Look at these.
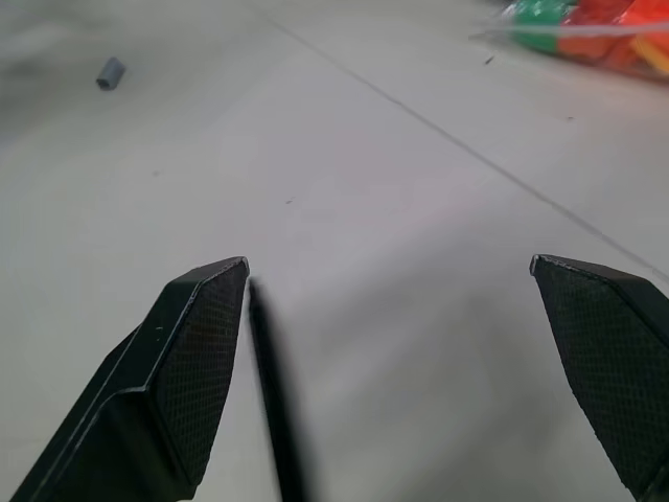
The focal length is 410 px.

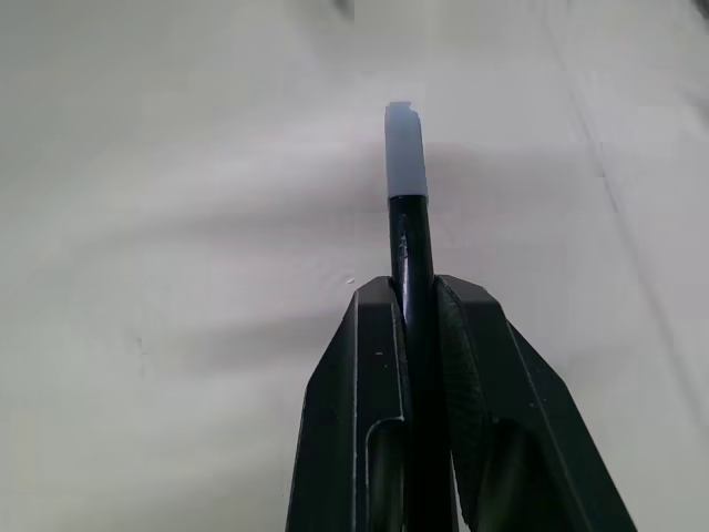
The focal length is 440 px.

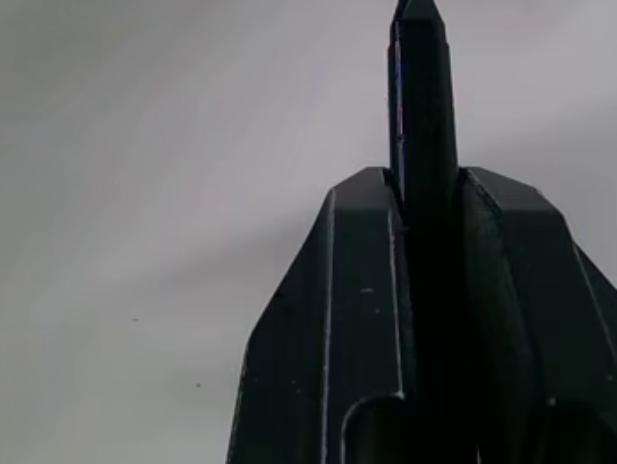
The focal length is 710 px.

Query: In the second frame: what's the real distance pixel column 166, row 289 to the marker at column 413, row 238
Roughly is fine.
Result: 9 centimetres.
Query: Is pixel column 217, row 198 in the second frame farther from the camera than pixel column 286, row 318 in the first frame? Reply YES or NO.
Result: NO.
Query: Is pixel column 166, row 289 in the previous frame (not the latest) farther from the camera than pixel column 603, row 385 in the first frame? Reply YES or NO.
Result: YES.
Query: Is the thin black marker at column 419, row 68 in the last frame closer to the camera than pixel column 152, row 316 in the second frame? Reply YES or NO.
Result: YES.
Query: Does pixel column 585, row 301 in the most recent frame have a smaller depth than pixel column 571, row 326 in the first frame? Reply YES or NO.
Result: YES.
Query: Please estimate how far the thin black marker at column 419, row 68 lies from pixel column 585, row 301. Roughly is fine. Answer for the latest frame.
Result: 4 centimetres.
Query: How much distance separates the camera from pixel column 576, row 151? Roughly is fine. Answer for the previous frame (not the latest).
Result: 23 centimetres.
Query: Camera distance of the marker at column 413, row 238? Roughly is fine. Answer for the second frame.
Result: 10 centimetres.
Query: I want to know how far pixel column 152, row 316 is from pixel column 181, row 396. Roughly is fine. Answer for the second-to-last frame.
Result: 3 centimetres.
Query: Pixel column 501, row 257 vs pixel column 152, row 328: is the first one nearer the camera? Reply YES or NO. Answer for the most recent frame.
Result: YES.
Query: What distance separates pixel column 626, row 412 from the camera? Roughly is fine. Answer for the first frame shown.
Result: 7 centimetres.
